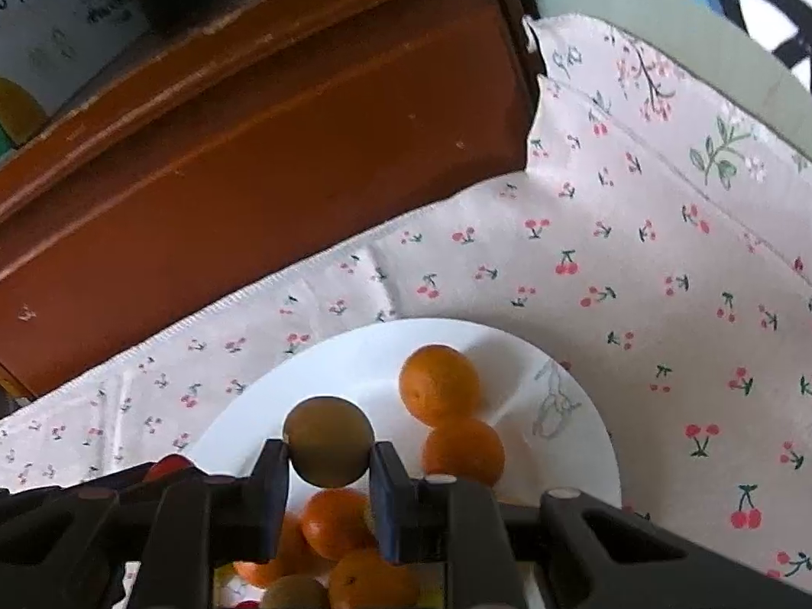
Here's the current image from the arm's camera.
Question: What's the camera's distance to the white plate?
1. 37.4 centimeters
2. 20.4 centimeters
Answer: 2

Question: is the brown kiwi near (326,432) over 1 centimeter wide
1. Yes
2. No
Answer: 1

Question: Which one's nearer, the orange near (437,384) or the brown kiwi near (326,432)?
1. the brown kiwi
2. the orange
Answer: 1

